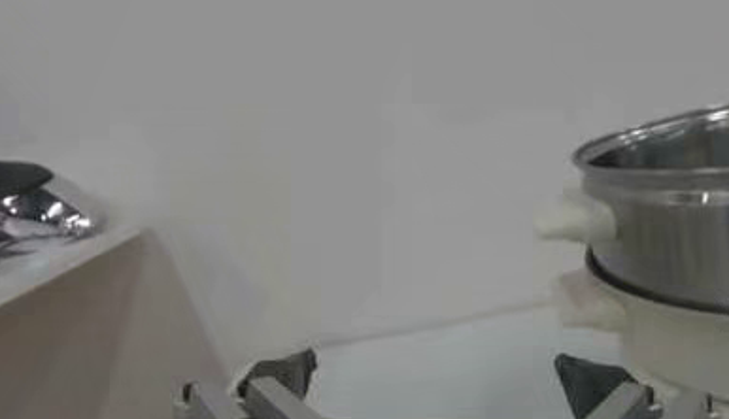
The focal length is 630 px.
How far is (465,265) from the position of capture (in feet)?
2.453

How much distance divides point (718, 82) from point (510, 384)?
0.418 meters

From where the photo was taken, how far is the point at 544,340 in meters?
0.646

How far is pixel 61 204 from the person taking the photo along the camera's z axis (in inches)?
28.65

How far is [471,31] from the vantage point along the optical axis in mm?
708

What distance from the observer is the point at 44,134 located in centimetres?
80.0

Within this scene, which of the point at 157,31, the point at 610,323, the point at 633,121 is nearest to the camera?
the point at 610,323

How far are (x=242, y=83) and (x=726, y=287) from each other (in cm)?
59.6

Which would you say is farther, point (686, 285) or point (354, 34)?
point (354, 34)

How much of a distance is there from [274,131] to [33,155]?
1.020ft

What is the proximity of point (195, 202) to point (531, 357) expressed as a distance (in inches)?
17.40

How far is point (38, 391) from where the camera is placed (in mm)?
861

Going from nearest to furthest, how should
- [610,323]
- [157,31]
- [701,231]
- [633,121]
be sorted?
[701,231] → [610,323] → [633,121] → [157,31]

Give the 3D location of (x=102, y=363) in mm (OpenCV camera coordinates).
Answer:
(-342, 203, 842)

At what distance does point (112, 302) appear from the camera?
82.6 centimetres

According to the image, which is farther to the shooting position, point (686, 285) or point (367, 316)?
point (367, 316)

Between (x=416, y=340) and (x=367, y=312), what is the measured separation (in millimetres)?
82

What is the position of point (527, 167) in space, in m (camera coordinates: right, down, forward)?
(0.193, -0.050, 0.722)

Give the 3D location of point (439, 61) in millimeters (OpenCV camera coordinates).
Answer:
(87, -171, 719)

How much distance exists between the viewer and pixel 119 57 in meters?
0.772

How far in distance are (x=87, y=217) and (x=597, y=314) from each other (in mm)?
588

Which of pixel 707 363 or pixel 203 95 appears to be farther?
pixel 203 95

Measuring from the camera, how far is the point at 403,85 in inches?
28.67
